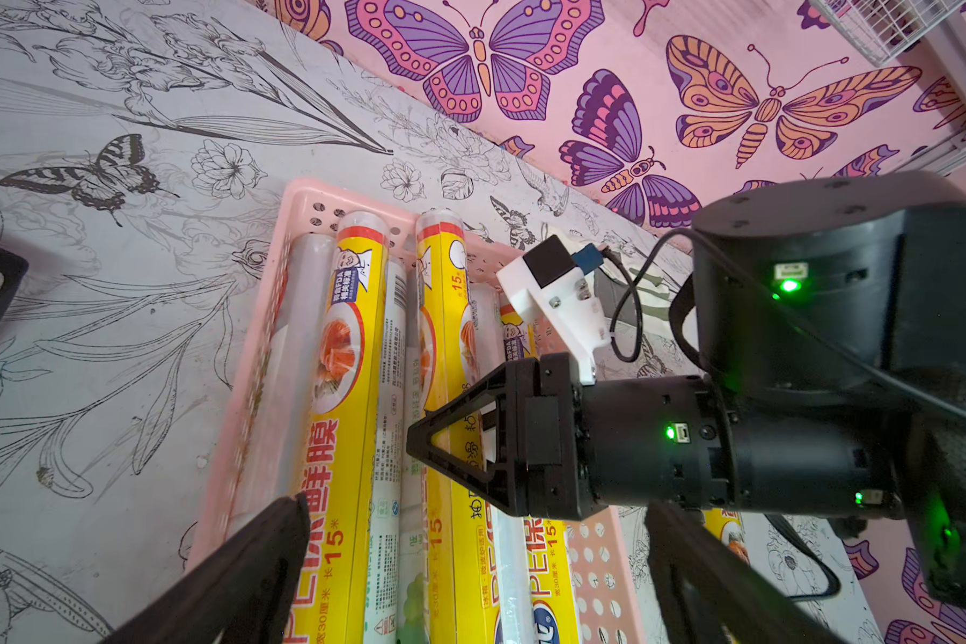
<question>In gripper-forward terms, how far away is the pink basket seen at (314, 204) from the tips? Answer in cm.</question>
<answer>Roughly 21.1 cm ahead of the tips.</answer>
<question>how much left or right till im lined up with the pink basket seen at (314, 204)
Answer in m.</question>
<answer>0.121 m left, approximately.</answer>
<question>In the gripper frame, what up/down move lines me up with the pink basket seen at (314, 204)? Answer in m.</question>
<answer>You'd move 0.036 m up.</answer>
